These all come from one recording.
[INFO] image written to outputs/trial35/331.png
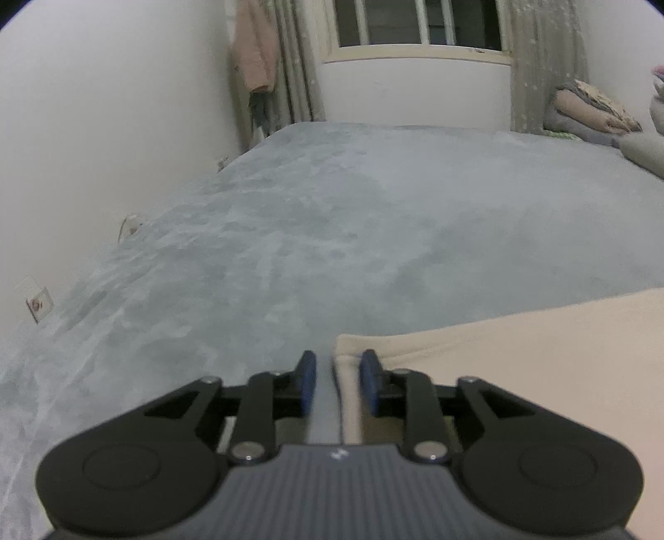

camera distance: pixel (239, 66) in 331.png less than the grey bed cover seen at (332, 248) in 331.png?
no
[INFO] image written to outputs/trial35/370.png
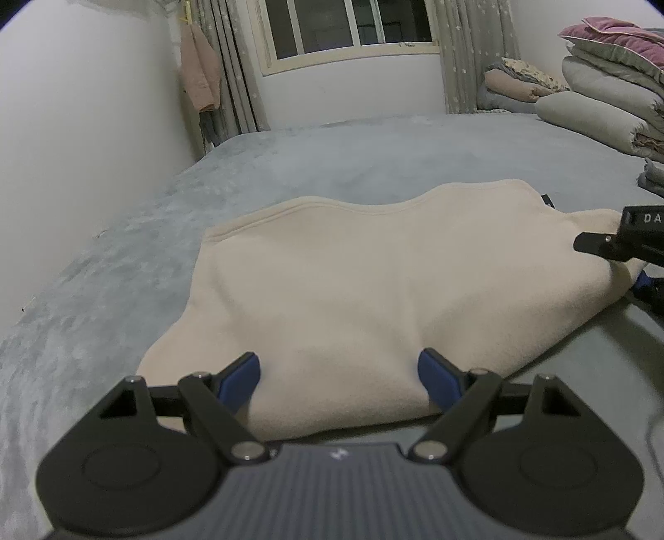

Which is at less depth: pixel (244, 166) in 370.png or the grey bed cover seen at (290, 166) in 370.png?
grey bed cover seen at (290, 166) in 370.png
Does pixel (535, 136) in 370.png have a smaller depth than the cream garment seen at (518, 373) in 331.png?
no
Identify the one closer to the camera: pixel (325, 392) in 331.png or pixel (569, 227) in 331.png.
pixel (325, 392) in 331.png
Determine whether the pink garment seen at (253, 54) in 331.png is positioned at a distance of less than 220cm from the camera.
yes
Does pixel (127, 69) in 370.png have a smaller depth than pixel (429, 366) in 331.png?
no
